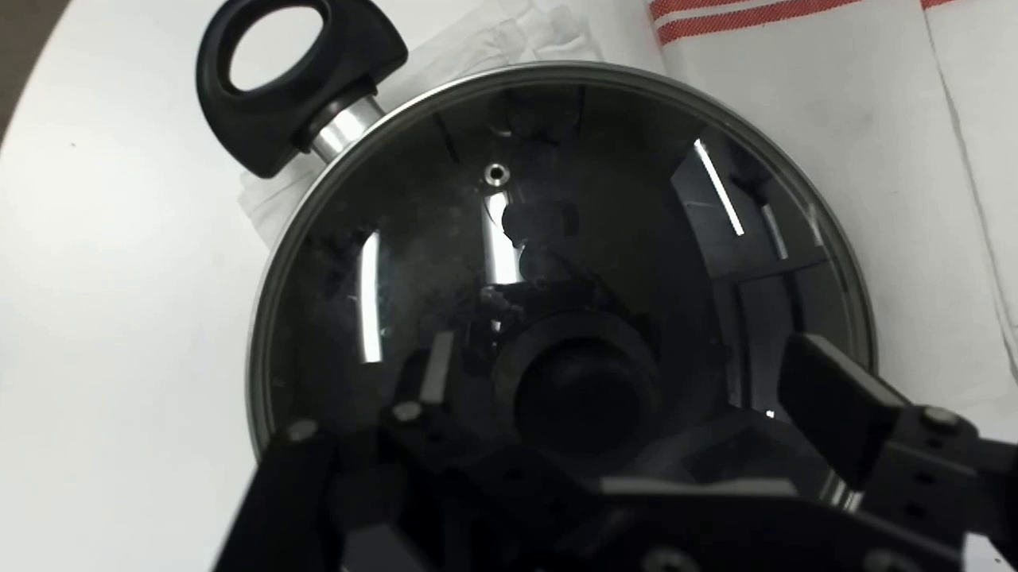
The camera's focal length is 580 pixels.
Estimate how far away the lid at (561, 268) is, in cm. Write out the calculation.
Physical span ≈ 22.8 cm
Edge pixels: (282, 241), (864, 298)
Apparent span = sqrt((864 - 282)^2 + (298 - 241)^2) = 585 px
Distance = focal length * physical span / apparent span = 580 * 22.8 / 585 = 22.6 cm
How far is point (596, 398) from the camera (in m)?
0.177
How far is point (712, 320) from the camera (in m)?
0.232
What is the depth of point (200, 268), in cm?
34.1
